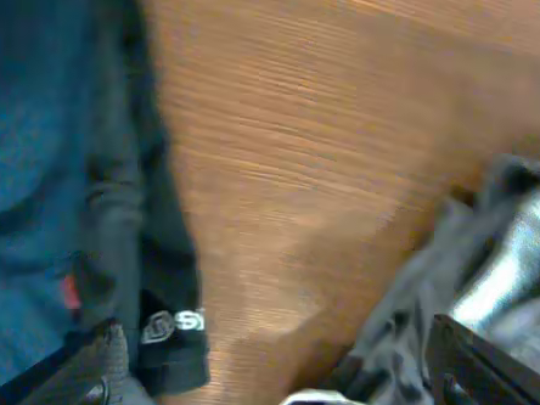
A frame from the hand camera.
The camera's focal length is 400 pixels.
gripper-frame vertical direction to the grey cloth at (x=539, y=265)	down
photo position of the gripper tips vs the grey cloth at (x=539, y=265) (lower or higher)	lower
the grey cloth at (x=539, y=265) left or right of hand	right
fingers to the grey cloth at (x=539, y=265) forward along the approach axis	8.9 centimetres
